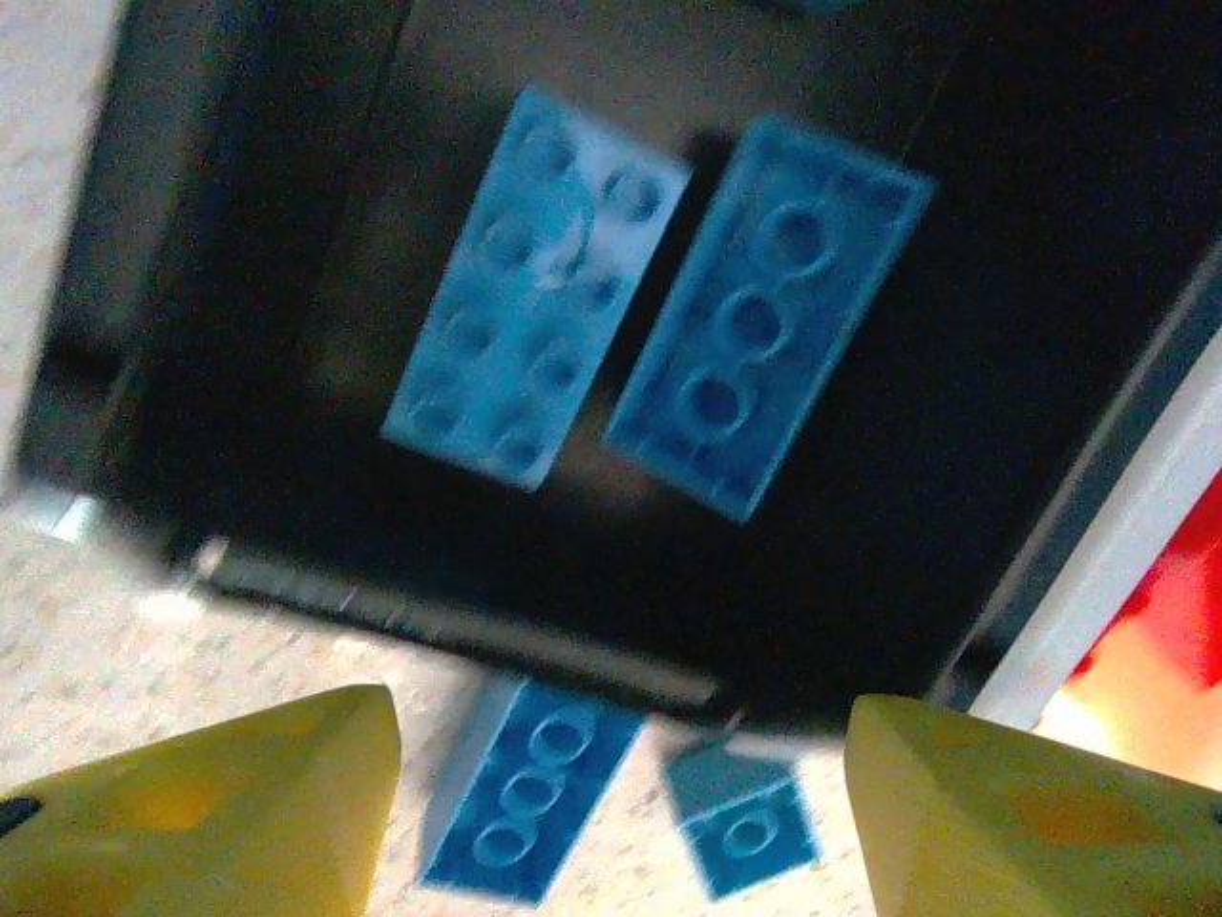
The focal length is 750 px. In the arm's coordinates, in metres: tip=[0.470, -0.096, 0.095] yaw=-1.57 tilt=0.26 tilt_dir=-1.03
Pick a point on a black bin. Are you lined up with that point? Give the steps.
Black bin: at (287, 383)
Spot straight below the gripper: (545, 498)
Offset right in the image ≈ -0.051 m
Offset up in the image ≈ 0.028 m
Image right, in the arm's axes = (cos(yaw), sin(yaw)) = (cos(-1.57), sin(-1.57)) = (0.001, -1.000)
Image up, in the arm's axes = (-sin(yaw), cos(yaw)) = (1.000, 0.001)
Move = offset right × image right + offset up × image up = -0.051 × (0.001, -1.000) + 0.028 × (1.000, 0.001) = (0.028, 0.051) m
Target = tip + move = (0.470, -0.096) + (0.028, 0.051) = (0.498, -0.045) m
Distance to move = √(0.028² + 0.051²) = 0.058 m
Lined up (within 0.02 m)? 0.058 ≥ 0.02, so no
